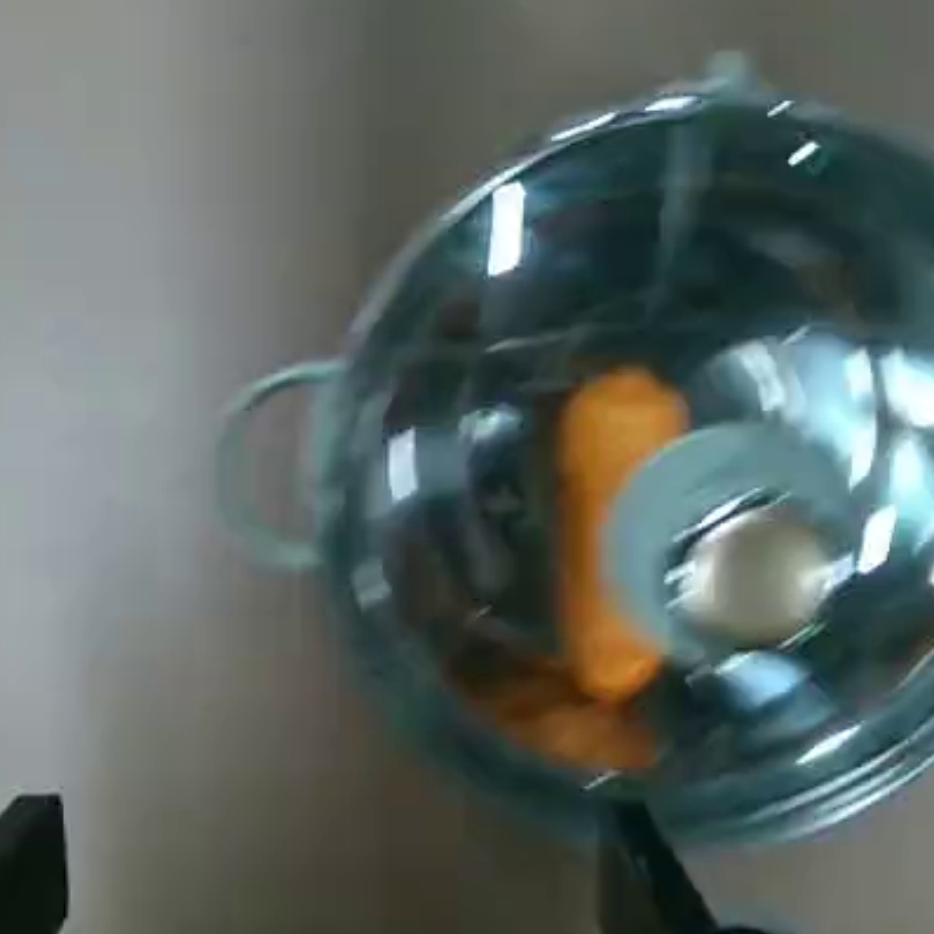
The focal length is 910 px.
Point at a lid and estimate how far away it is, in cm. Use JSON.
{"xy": [702, 463], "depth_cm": 23.6}
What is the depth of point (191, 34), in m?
0.368
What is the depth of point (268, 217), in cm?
38.5
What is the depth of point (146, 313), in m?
0.397
